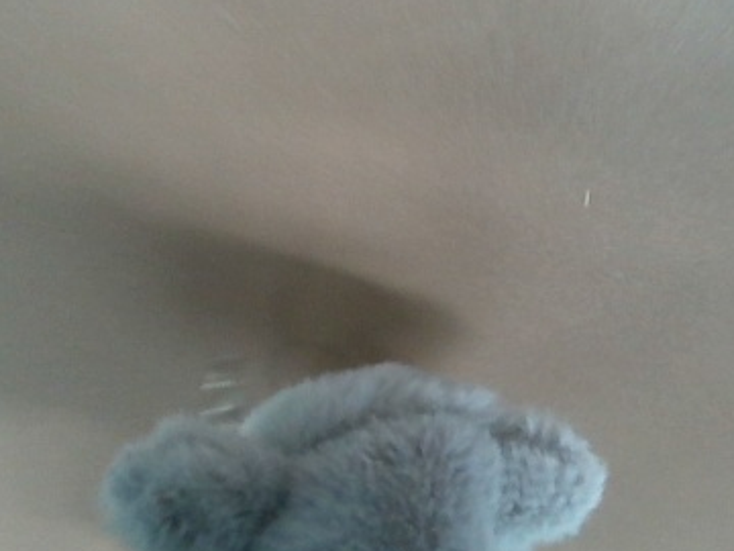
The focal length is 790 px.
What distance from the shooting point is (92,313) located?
0.177 metres

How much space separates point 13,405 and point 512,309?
11.9 cm

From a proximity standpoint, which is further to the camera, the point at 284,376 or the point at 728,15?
the point at 284,376

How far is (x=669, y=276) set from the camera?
0.596 feet

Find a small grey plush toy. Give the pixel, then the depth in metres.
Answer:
[357, 541], 0.124 metres

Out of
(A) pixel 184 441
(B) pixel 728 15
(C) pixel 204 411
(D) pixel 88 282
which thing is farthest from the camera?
(C) pixel 204 411

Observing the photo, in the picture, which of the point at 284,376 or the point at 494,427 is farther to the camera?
the point at 284,376

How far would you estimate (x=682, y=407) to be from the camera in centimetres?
20.3

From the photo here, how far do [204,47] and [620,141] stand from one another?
0.085m

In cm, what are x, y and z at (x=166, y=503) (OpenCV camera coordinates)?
(-3.1, 3.6, 12.5)

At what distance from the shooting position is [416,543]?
0.407 ft

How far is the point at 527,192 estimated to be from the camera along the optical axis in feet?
0.552

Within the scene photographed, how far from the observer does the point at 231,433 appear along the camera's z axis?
0.135m

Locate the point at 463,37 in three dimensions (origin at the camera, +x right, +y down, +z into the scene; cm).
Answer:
(1.9, -4.5, 15.0)

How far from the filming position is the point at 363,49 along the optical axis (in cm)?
15.1

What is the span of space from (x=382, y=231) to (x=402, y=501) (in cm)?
6.3

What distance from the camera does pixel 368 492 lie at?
0.128 m

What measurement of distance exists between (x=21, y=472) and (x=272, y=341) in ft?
0.242
